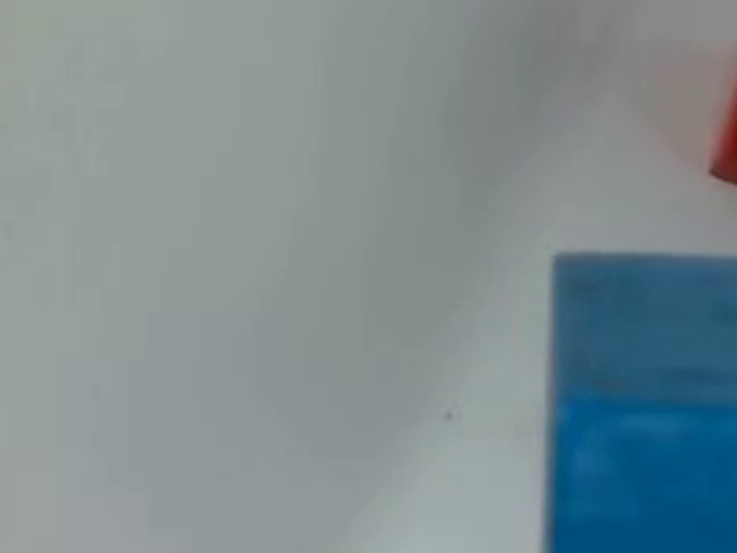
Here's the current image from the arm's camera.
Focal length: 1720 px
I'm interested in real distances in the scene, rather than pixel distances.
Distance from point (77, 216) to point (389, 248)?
~6.9 centimetres
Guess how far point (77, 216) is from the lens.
~37.8 centimetres
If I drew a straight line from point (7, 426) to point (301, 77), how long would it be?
~10.0 centimetres
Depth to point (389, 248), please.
~37.4 centimetres
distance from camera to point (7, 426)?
~37.0 centimetres
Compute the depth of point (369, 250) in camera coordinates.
~37.4 centimetres
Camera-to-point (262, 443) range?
~36.8 centimetres
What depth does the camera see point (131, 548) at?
~36.5 centimetres
